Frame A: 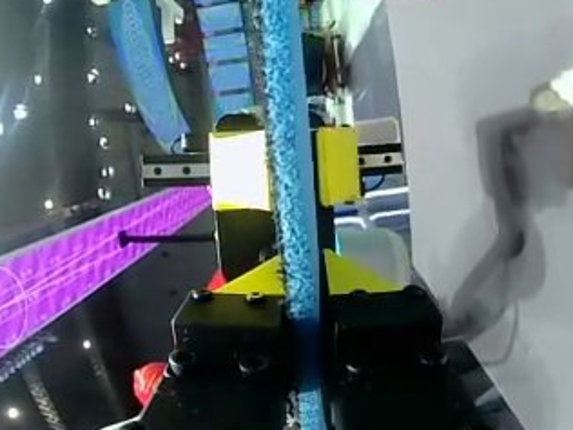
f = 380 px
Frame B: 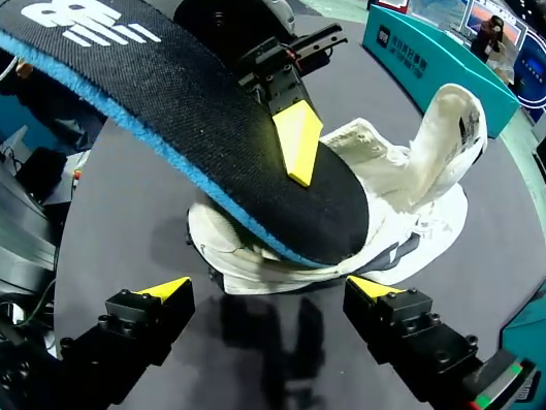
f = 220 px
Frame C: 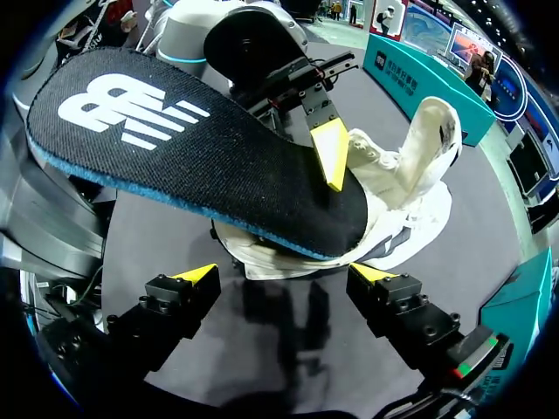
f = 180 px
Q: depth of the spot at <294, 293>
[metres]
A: Close to 0.18 m.
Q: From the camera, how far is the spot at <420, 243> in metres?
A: It's roughly 0.16 m from the lens.
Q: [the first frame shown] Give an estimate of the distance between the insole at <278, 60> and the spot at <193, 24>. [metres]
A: Looks like 8.13 m.
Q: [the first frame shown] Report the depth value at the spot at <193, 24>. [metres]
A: It's about 7.00 m away.
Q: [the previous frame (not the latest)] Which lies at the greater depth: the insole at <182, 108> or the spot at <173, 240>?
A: The spot at <173, 240>, by depth.
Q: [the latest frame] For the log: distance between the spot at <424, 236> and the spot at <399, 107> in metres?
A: Straight line: 0.36 m.
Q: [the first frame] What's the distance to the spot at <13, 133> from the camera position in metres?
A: Depth: 5.00 m.
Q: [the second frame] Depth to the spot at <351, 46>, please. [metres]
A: Close to 0.46 m.
